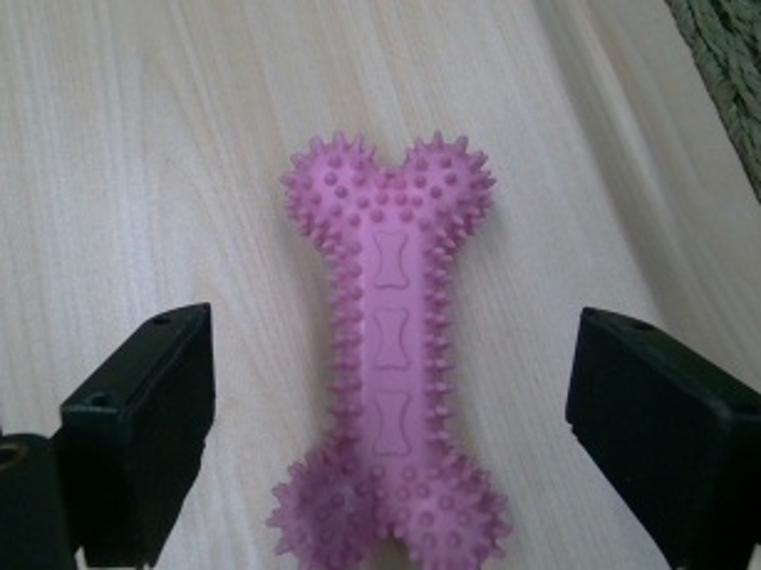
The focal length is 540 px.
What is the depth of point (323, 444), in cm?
13.8
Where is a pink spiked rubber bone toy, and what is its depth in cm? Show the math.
Location: (385, 482)
Edges: (388, 535), (396, 168)
Size in pixels = sqrt((396 - 388)^2 + (535 - 168)^2) = 367 px
Actual size: about 9.6 cm
Distance from the camera = focal length * actual size / size in pixels = 540 * 9.6 / 367 = 14.1 cm
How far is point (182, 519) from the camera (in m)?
0.156
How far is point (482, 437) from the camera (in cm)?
15.7
